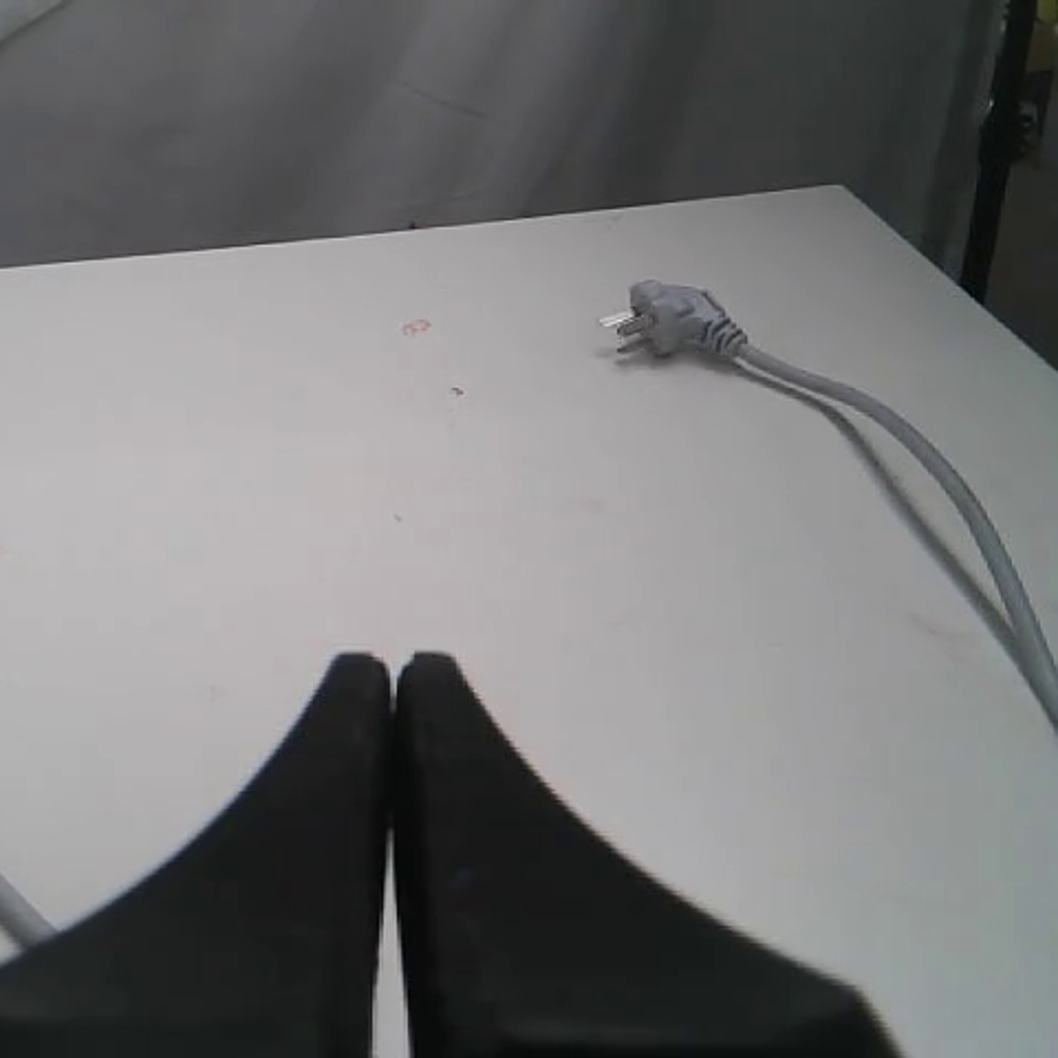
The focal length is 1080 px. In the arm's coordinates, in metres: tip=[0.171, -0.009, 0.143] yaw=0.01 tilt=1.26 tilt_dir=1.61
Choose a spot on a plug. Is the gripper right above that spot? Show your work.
Plug: pixel (666, 320)
Going straight down, the gripper lands: below the image
Gap right in the image ≈ 0.123 m
Gap up in the image ≈ 0.371 m
Image right, in the arm's axes = (cos(yaw), sin(yaw)) = (cos(0.01), sin(0.01)) = (1.000, 0.010)
Image up, in the arm's axes = (-sin(yaw), cos(yaw)) = (-0.010, 1.000)
Move = gap right * image right + gap up * image up = 0.123 * (1.000, 0.010) + 0.371 * (-0.010, 1.000) = (0.119, 0.372) m
Target = tip + move = (0.171, -0.009) + (0.119, 0.372) = (0.290, 0.363) m
Length of the move = sqrt(0.119^2 + 0.372^2) = 0.391 m
Lined up (within 0.02 m)? 0.391 >= 0.02, so no
